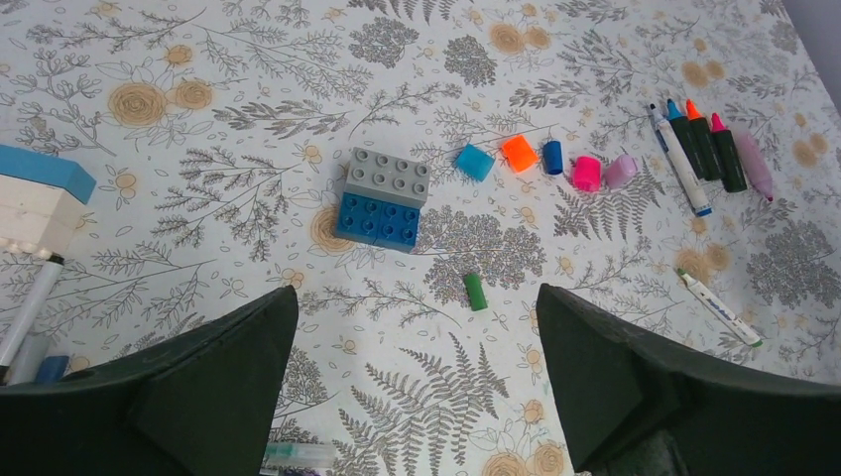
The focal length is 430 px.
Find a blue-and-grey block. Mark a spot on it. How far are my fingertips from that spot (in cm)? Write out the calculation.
Where the fingertips would meet: pixel (416, 296), depth ≈ 14.9 cm
Blue-and-grey block: pixel (390, 178), depth ≈ 33.0 cm
Forward = object depth - fingertip depth = 33.0 - 14.9 = 18.1 cm
Right of the fingertips ≈ -2.3 cm
Down from the fingertips ≈ -6.8 cm
Distance = √(forward² + right² + down²) = √(18.1² + (-2.3)² + (-6.8)²) = 19.5 cm
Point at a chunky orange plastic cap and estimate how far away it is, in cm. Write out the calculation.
Location: (521, 156)
Edge pixels: (509, 139), (528, 167)
Apparent span = √((528 - 509)² + (167 - 139)²) = 34 px
True span ≈ 3.2 cm
Distance from the camera = focal length · true span / apparent span = 430 · 3.2 / 34 = 40.5 cm
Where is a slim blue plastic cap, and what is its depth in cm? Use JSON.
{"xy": [552, 158], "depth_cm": 41.7}
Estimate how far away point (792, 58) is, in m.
0.60
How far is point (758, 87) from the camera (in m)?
0.56
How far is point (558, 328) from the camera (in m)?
0.13
